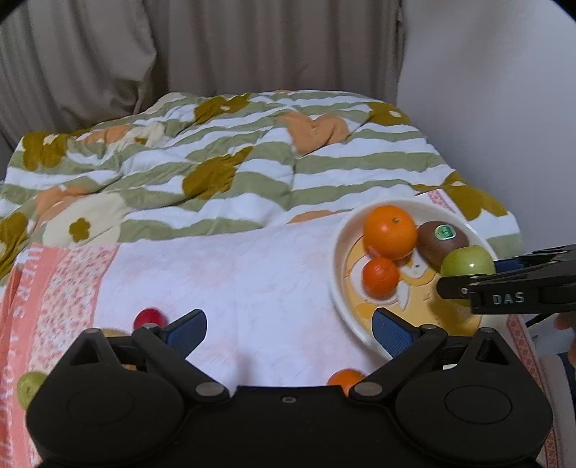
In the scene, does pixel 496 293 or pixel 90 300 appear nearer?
pixel 496 293

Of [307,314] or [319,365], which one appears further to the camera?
[307,314]

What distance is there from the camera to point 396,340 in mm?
110

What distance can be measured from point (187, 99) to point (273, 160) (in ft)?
2.12

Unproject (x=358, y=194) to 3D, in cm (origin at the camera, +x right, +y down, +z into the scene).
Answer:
(15.7, -12.6, 58.1)

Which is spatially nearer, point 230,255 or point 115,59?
point 230,255

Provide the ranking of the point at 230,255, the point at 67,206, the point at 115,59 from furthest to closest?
the point at 115,59
the point at 67,206
the point at 230,255

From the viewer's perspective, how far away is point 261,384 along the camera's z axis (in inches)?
8.02

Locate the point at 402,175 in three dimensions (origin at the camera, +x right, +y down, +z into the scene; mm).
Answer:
(305, -202, 654)

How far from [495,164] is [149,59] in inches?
52.22

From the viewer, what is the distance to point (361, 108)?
2.873 feet

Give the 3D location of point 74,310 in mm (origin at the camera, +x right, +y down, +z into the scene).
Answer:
(-252, 70, 236)

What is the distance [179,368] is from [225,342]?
16.4cm

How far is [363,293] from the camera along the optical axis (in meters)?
0.25

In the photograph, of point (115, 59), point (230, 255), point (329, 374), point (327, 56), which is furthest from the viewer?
point (327, 56)

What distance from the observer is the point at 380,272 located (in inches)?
9.04

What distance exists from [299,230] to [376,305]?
0.13m

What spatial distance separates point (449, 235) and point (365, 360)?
0.15 metres

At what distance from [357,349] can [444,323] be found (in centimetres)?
9.3

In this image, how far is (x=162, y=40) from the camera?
78.5cm

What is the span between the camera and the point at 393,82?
104.1cm

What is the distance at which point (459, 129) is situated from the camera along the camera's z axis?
2.490 ft

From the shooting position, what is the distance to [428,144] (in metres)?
0.74
